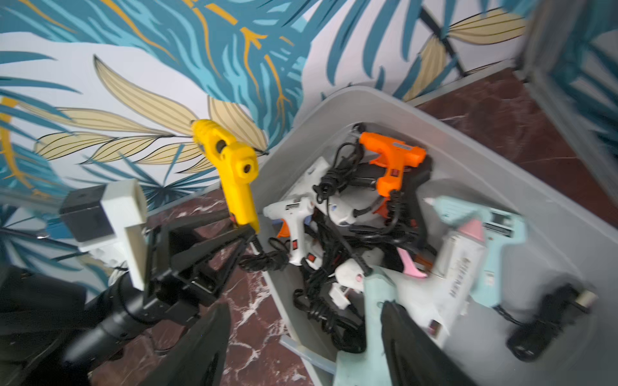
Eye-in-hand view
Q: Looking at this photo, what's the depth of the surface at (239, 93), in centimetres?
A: Approx. 41.1 cm.
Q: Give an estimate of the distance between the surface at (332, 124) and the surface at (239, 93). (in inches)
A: Approx. 7.5 in.
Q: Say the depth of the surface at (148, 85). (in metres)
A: Approx. 0.382 m.
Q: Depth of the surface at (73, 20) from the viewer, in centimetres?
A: Approx. 29.5 cm.
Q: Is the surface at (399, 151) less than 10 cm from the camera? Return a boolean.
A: False
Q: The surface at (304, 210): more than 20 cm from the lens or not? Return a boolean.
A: True
